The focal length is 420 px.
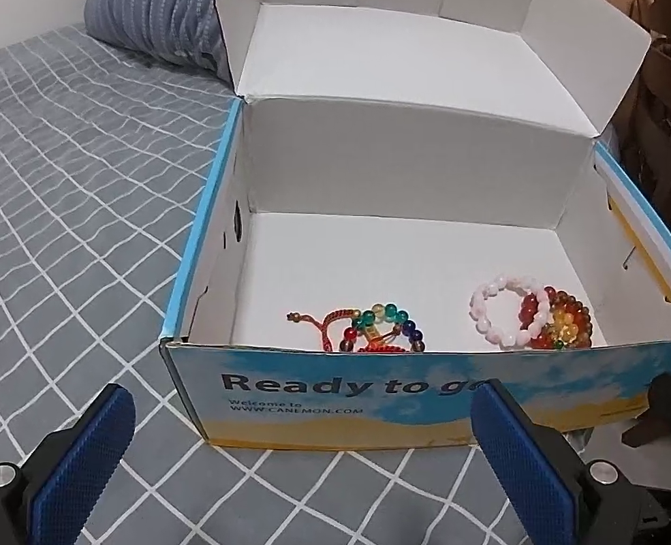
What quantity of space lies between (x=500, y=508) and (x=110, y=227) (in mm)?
403

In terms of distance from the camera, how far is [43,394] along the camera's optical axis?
23.0 cm

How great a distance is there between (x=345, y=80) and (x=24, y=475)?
0.342 m

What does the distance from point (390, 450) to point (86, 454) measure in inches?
8.10

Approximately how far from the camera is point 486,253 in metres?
0.380

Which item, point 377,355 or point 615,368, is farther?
point 615,368

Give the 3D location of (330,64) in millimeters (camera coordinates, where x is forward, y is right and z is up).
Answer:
(339, -2, 184)

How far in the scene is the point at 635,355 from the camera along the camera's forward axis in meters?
0.184

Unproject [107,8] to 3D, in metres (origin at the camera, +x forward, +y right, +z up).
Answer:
(0.686, -0.488, 0.587)

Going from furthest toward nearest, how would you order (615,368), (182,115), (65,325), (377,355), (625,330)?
(182,115)
(625,330)
(65,325)
(615,368)
(377,355)

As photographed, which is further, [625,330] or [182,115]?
[182,115]

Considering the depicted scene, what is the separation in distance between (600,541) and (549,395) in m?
0.175

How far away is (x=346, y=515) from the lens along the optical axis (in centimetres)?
21.0

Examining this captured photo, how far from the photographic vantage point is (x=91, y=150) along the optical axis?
488 millimetres

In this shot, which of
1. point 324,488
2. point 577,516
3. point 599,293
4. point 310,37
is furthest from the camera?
point 310,37

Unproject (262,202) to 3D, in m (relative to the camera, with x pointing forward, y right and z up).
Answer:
(0.380, -0.067, 0.065)

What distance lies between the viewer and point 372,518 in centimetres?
20.9

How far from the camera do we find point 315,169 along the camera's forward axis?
0.357 meters

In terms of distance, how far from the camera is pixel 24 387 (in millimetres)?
229

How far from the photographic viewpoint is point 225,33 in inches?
10.29

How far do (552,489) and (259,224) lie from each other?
0.342 metres

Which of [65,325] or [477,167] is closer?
[65,325]

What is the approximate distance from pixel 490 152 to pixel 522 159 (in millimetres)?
35
